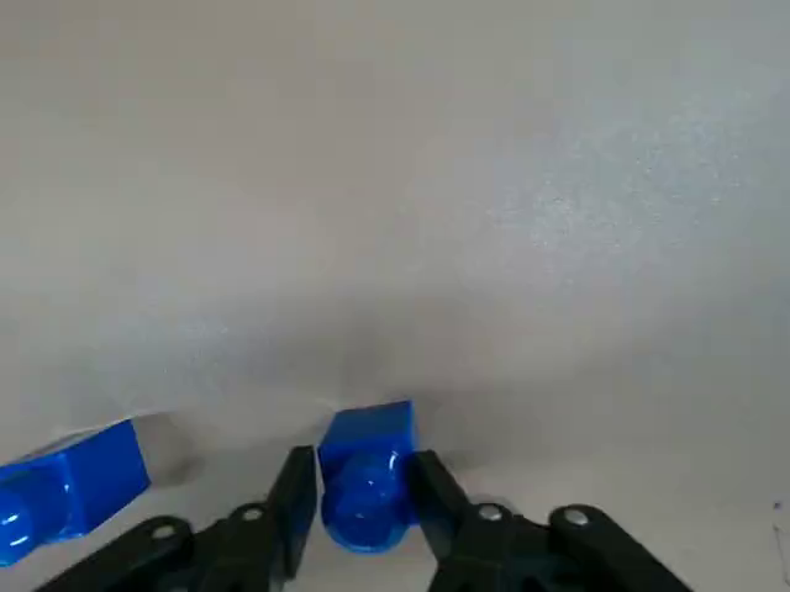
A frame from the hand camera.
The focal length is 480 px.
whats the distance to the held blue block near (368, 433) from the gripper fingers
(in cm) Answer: 1.0 cm, roughly.
